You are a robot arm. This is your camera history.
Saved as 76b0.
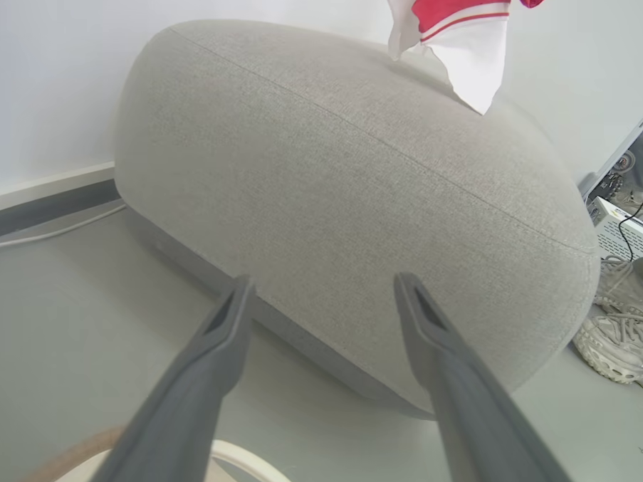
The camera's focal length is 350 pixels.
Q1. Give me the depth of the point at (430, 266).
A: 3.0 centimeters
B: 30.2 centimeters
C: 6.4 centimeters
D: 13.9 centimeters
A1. B

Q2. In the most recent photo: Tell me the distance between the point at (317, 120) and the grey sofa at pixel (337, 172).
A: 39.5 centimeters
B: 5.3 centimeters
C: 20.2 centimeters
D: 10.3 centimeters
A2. B

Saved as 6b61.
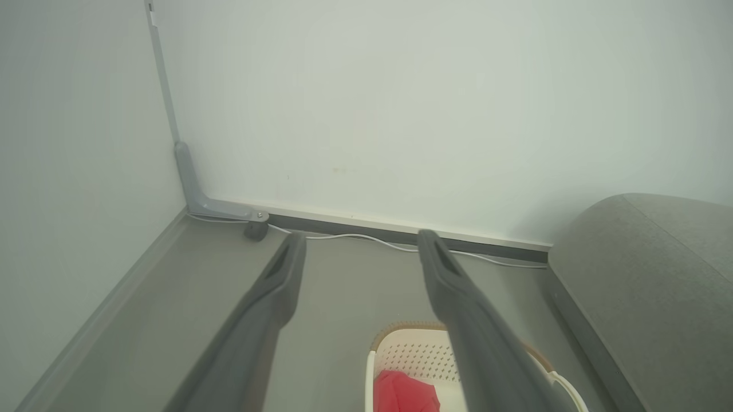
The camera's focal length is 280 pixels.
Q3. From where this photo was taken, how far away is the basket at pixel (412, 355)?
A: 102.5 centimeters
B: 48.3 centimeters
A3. B

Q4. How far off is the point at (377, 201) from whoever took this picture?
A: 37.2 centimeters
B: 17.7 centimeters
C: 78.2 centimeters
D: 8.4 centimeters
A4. C

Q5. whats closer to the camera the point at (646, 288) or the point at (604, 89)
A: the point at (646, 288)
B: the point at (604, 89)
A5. A

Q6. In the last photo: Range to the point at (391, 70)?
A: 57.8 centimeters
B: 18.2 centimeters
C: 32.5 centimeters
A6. A

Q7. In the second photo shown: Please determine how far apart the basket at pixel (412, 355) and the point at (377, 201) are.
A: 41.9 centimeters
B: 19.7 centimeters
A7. A

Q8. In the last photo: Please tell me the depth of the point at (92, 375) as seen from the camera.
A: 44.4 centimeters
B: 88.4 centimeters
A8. A

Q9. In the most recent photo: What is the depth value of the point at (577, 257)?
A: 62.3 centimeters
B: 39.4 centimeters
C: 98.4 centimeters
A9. A

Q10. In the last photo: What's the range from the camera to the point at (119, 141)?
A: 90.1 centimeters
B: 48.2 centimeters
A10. B

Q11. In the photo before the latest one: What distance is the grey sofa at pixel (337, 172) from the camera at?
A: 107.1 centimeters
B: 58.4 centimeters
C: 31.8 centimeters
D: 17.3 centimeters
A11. C

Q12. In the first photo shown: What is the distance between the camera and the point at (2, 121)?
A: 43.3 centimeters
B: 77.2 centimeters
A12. A

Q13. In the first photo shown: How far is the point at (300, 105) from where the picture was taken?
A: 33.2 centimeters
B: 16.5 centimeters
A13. A

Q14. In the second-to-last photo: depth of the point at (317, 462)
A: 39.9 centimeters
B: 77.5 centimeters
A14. A

